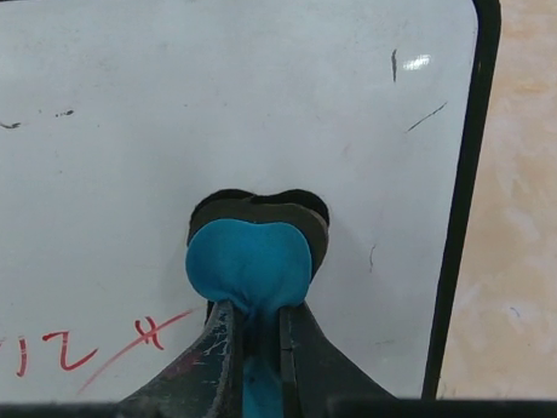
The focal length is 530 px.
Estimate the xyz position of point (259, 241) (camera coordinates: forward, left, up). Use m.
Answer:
(0.124, 0.004, -0.008)

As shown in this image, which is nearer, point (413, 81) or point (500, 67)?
point (413, 81)

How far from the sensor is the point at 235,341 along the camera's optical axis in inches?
4.17

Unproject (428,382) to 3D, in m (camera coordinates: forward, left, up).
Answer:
(0.174, -0.051, -0.059)

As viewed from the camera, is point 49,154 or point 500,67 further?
point 500,67

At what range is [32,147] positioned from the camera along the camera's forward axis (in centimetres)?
12.9

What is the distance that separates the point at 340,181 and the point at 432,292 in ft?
0.164

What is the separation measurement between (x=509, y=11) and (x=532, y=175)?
0.147m

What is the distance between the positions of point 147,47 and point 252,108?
0.028 m

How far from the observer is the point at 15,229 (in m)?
0.138

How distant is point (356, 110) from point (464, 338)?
19.9cm

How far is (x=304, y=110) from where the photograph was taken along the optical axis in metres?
0.129

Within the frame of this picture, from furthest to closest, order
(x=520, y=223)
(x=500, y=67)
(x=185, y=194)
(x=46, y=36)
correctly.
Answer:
(x=500, y=67) > (x=520, y=223) > (x=185, y=194) > (x=46, y=36)

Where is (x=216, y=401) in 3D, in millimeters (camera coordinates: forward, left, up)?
(73, 9, -27)

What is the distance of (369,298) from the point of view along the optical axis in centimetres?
15.7

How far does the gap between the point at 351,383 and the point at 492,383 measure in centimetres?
22.3

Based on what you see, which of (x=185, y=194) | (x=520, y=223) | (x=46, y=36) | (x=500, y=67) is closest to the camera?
(x=46, y=36)

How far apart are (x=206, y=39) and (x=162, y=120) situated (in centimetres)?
2.2

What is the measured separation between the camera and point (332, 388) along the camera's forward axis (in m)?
0.081

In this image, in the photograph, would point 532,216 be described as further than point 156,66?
Yes

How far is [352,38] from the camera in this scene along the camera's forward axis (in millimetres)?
121

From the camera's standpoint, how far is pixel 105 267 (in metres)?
0.146

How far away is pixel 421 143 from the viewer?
13.5 cm
